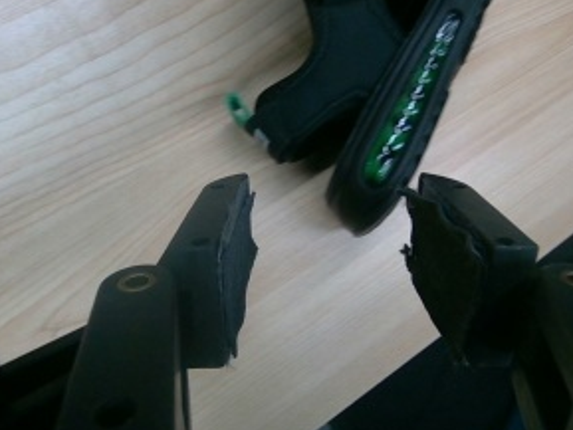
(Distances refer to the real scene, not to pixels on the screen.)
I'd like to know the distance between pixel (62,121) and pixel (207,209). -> Close to 15.0 centimeters.
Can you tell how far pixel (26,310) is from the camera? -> Estimated at 20.7 centimeters.
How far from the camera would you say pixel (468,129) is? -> The camera is 25.9 centimeters from pixel (468,129).
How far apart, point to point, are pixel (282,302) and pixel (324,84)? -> Straight line: 11.7 centimeters.
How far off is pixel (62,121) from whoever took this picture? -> Around 20.8 centimeters.
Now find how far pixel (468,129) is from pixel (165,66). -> ~17.9 centimeters
